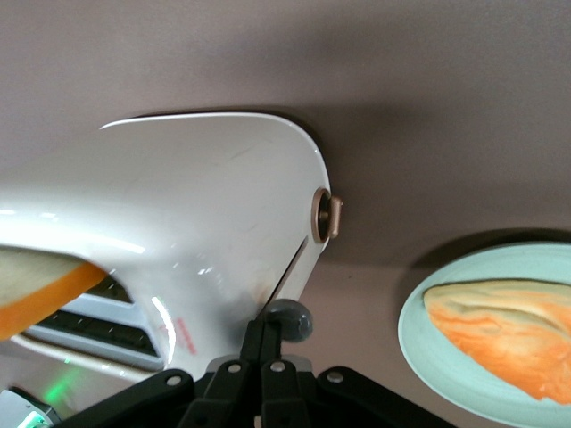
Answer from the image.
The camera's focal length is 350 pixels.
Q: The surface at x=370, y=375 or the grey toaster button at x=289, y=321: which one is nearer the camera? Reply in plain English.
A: The grey toaster button at x=289, y=321 is the nearer one.
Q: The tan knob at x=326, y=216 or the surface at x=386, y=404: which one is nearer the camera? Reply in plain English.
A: The surface at x=386, y=404 is the nearer one.
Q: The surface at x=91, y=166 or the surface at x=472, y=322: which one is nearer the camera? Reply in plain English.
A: The surface at x=91, y=166 is the nearer one.
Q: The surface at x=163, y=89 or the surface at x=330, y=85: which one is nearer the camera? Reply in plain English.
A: The surface at x=330, y=85 is the nearer one.
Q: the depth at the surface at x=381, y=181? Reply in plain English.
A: Roughly 26.2cm from the viewpoint.
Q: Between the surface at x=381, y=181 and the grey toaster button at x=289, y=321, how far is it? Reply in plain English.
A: They're about 14.7cm apart.
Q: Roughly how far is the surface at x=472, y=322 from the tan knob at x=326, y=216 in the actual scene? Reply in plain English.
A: approx 13.6cm
